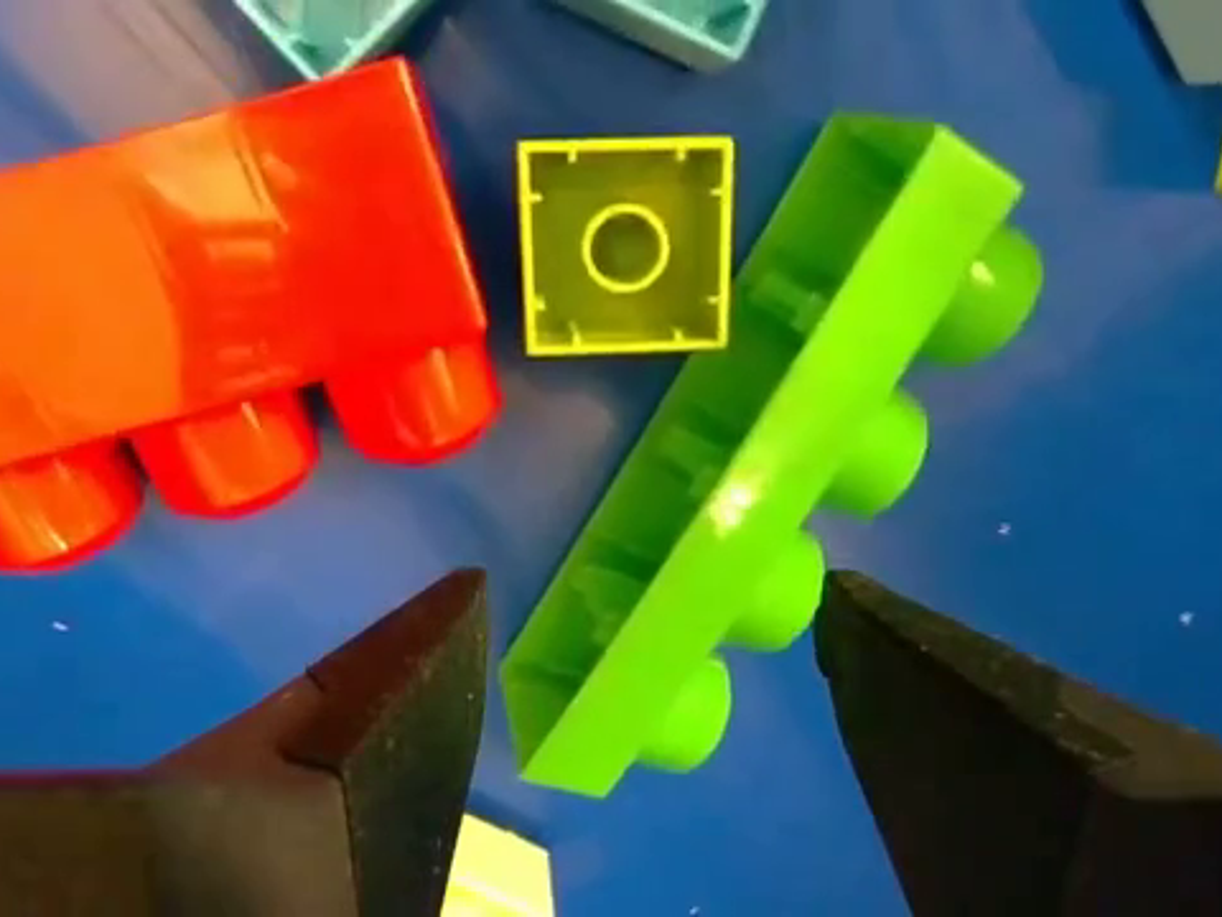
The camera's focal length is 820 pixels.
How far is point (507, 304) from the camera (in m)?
0.153
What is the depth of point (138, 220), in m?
0.116
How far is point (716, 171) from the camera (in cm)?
13.1
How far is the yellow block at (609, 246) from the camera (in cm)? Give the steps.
Real size ≈ 3.4 cm
Opposite edges: (521, 249), (730, 242)
Size in the image = √((730 - 521)² + (249 - 242)²) = 209 px
Depth = focal length · real size / size in the image = 820 · 3.4 / 209 = 13.3 cm
